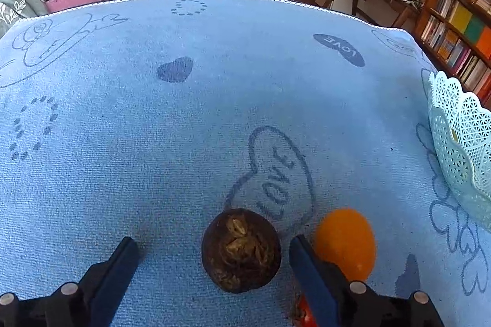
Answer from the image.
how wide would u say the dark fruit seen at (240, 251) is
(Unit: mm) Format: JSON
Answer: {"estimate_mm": 37}
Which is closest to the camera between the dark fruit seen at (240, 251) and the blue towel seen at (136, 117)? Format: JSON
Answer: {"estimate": "dark fruit"}
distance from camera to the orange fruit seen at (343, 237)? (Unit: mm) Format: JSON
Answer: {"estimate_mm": 104}
